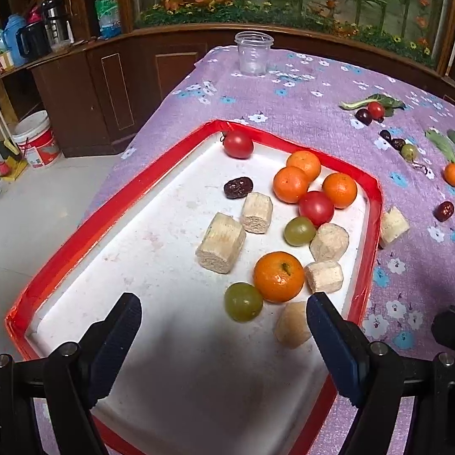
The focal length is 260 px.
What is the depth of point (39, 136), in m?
1.303
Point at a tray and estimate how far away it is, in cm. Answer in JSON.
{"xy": [209, 403], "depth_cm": 13.3}
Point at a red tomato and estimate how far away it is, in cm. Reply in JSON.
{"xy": [316, 206], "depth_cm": 20.4}
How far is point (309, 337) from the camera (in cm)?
15.0
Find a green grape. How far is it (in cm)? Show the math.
Pixel: (244, 301)
Edges: (228, 287), (256, 315)
Size in pixels = sqrt((256 - 228)**2 + (315 - 287)**2) = 40 px
Actual size ~ 2.6 cm
Depth = focal length * actual size / size in pixels = 260 * 2.6 / 40 = 16.9 cm
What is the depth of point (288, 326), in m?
0.148
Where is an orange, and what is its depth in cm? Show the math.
Pixel: (279, 273)
Edges: (253, 276), (304, 276)
Size in pixels = 304 - 253 = 51 px
Actual size ~ 3.4 cm
Depth = focal length * actual size / size in pixels = 260 * 3.4 / 51 = 17.3 cm
